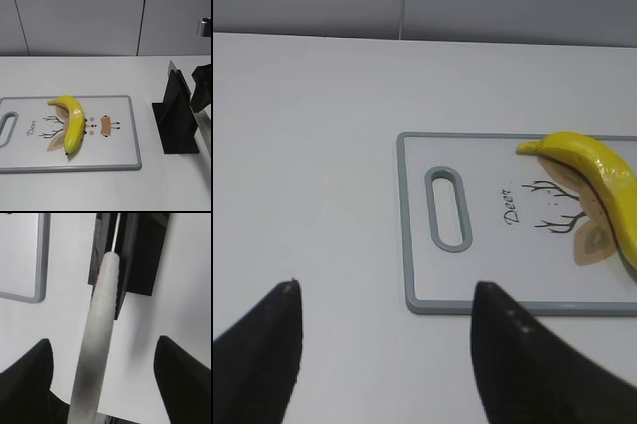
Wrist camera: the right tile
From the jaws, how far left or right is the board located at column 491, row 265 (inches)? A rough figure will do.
Something like 4 in right.
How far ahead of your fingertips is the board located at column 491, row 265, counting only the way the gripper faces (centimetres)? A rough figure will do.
Estimated 25 cm.
